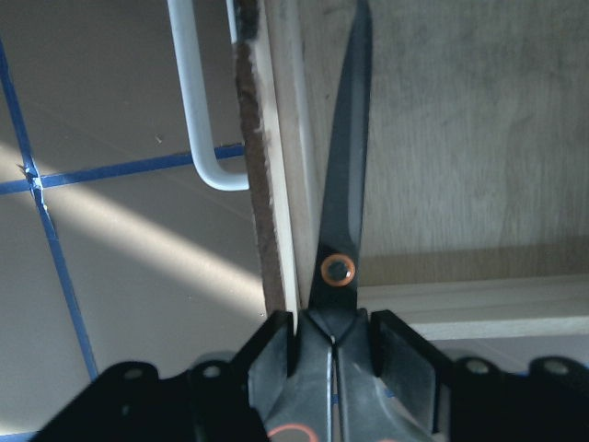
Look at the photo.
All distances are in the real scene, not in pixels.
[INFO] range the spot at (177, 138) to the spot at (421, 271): 220 mm
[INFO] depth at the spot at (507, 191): 224 mm
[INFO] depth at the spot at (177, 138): 346 mm
